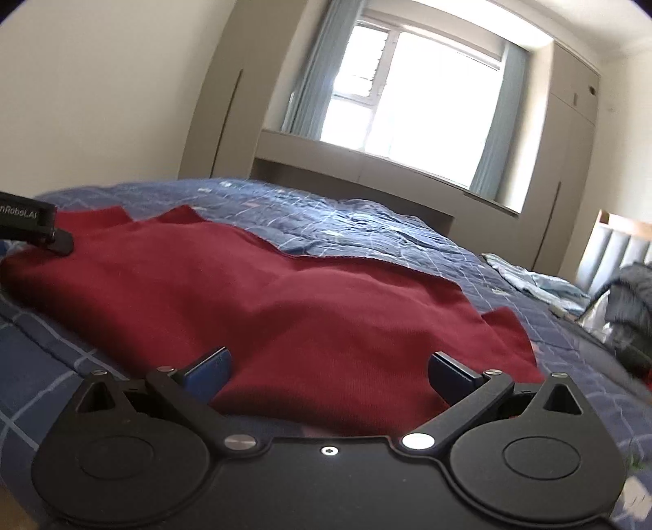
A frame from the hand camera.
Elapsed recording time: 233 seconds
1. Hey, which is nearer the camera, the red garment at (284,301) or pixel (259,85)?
the red garment at (284,301)
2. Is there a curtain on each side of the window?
Yes, a curtain hangs on each side of it.
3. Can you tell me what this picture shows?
A black robotic gripper is held over a bed where a red cloth lies spread on a blue patterned cover, with a bright window and built-in cupboards behind.
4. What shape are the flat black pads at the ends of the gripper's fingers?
Rounded, roughly oval
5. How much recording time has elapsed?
233 seconds
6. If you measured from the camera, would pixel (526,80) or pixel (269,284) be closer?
pixel (269,284)
